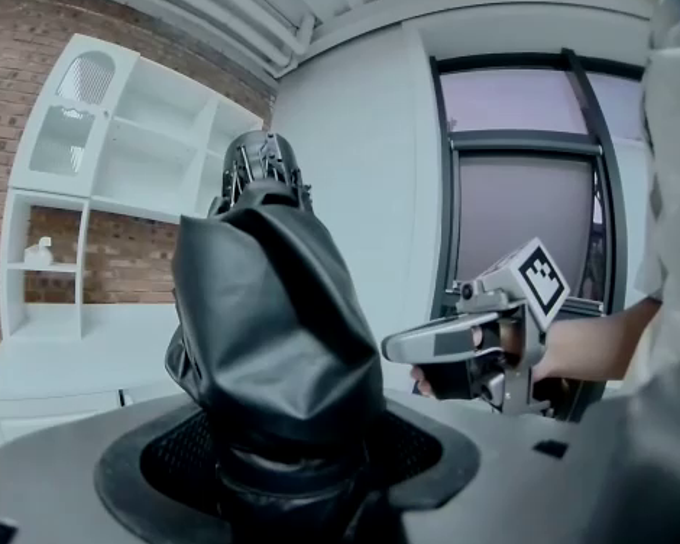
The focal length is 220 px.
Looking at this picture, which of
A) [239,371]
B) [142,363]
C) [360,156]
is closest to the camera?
[239,371]

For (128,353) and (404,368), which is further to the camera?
(404,368)

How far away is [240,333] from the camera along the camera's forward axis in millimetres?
69

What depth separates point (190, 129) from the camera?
2.986 feet

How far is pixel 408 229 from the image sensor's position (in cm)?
100.3

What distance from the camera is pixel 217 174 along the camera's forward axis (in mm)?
1080

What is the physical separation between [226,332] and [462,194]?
4.591 ft

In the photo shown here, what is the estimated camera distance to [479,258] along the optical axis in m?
1.111

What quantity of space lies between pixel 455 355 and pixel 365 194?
1.050 meters

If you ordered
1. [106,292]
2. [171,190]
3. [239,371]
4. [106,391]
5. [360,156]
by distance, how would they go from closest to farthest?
[239,371], [106,391], [106,292], [171,190], [360,156]

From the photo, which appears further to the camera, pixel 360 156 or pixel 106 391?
pixel 360 156

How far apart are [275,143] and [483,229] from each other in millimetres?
1294

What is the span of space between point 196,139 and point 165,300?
2.912ft

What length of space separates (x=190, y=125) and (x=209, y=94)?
234 mm

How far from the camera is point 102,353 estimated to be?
16.30 inches

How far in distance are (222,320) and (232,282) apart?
1.4 centimetres

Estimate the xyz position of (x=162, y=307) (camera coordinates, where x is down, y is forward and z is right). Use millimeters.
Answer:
(182, 881, -904)

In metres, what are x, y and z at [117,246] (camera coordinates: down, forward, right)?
(-0.141, 0.722, -1.065)

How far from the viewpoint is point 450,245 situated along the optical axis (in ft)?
3.754

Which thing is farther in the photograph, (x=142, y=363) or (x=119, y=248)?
(x=119, y=248)

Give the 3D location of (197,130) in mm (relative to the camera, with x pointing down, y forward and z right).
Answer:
(-736, 842, -680)

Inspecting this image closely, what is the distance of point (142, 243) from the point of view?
0.833 meters

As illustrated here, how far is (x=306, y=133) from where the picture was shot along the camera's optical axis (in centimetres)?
136.9
